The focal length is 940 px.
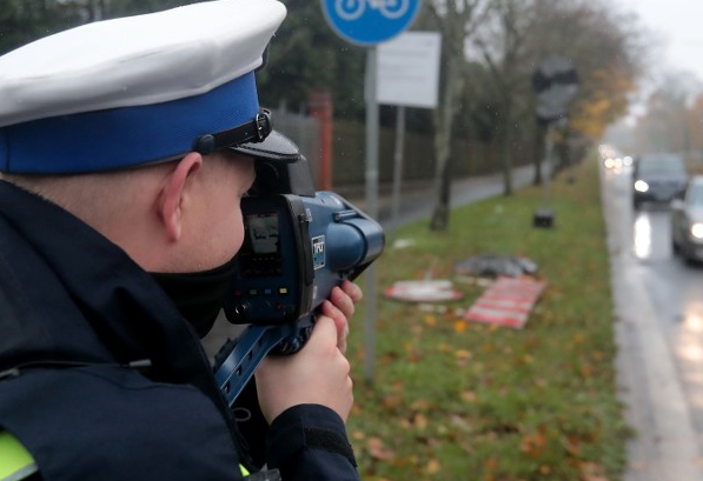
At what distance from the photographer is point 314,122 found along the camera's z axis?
7.20m

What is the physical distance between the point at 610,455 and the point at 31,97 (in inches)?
185

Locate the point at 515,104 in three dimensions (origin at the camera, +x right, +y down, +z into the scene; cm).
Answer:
(500, -417, 2903)

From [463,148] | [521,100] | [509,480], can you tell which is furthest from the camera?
[463,148]

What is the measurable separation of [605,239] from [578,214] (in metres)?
6.13

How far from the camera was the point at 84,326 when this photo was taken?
101cm

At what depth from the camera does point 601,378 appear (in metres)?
6.94

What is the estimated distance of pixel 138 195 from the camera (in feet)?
3.61

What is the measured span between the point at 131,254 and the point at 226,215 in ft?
0.46

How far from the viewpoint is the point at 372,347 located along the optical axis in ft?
20.5

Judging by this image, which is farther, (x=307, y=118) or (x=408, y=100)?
(x=408, y=100)

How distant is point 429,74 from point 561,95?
7.45 metres

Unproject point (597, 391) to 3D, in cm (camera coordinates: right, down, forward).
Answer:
(171, 105, 653)

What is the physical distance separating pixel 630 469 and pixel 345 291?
3.90 metres

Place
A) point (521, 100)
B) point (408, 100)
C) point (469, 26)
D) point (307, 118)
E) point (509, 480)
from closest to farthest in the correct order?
point (509, 480)
point (307, 118)
point (408, 100)
point (469, 26)
point (521, 100)

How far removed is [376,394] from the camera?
602 centimetres

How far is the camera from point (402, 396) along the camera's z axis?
19.6 ft

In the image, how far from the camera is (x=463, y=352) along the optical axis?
728 cm

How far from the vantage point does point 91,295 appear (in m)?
1.03

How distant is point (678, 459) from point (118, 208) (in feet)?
16.2

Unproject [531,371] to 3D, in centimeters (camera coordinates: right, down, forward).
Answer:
(131, 95, 685)

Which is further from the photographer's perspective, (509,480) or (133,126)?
(509,480)

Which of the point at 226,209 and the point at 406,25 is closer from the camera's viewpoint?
the point at 226,209
